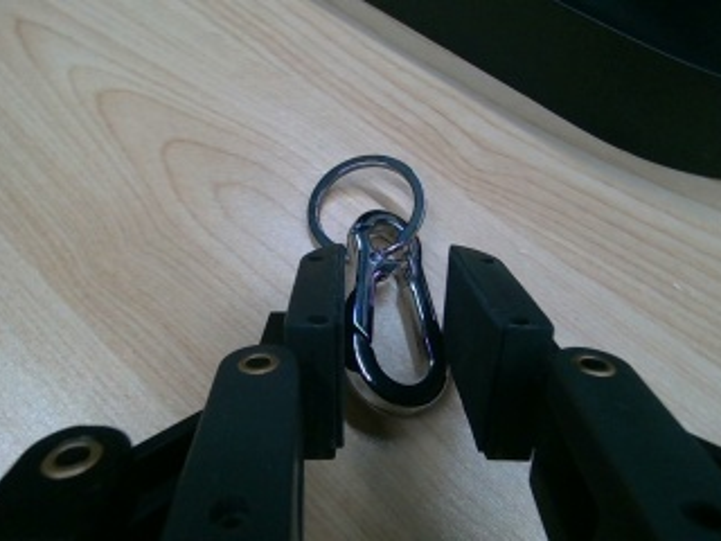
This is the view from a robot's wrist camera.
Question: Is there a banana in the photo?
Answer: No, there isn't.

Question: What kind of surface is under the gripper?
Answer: A light wood-grain tabletop

Question: From where this photo was taken, how far away is point x=244, y=113 (inches)? Digits only.
Answer: 5.7

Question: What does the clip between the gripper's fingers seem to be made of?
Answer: It seems to be made of shiny metal.

Question: What's the range from the camera to the spot seen at x=668, y=102 (inches)? Digits only.
Answer: 5.2

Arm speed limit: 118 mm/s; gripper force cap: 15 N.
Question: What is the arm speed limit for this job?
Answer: The arm speed limit is 118 mm/s.

Question: Please tell me the depth of point x=152, y=64 as seen from the camera. [inches] Digits only.
Answer: 6.0

